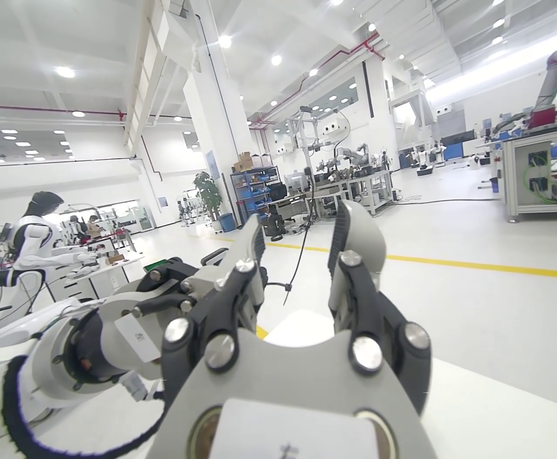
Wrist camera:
From this vantage point, how far off is the spot at (x=370, y=114) in m? Return JSON.
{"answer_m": 6.0}
If you measured straight from the spot at (x=289, y=60) to the spot at (x=136, y=322) with a ruler, what would you get in m? Return JSON.
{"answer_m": 6.8}
Estimate, in the real 3D scene, the distance from the spot at (x=451, y=178) to the spot at (x=362, y=41). Give it in m. Return JSON.
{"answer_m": 4.2}
What's the depth of the spot at (x=451, y=178) in this frame in m? Return JSON.
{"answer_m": 5.0}
Compute the depth of the spot at (x=240, y=40) in camera coordinates. Give it in m. Return JSON.
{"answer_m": 4.7}
What's the distance to the spot at (x=289, y=60) from the camera position in m? Return JSON.
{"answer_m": 5.4}
What's the camera depth reading for the spot at (x=362, y=41) in m? Return JSON.
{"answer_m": 4.9}
